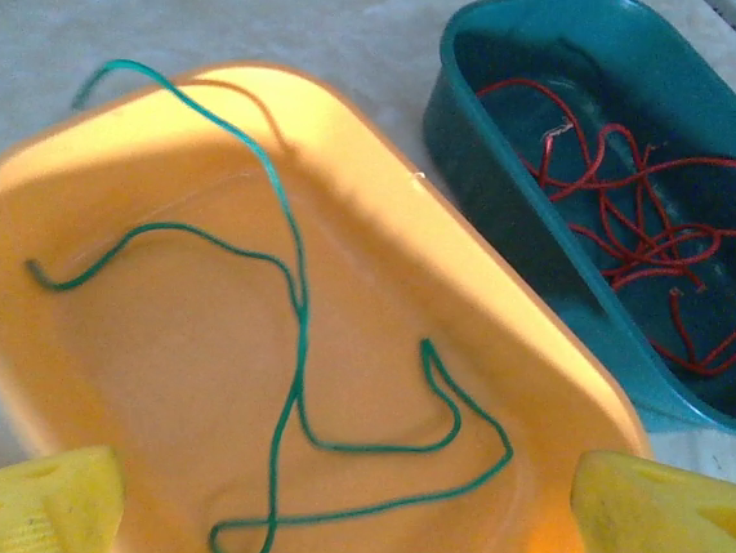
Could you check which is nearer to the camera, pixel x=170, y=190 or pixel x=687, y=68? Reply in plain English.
Pixel x=170, y=190 is nearer.
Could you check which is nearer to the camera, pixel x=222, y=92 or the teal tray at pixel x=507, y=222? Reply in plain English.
Pixel x=222, y=92 is nearer.
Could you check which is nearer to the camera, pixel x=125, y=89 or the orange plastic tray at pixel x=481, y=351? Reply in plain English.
The orange plastic tray at pixel x=481, y=351 is nearer.
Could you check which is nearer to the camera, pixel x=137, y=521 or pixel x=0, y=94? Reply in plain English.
Pixel x=137, y=521 is nearer.
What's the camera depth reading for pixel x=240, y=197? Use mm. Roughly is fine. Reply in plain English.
Looks like 250 millimeters.
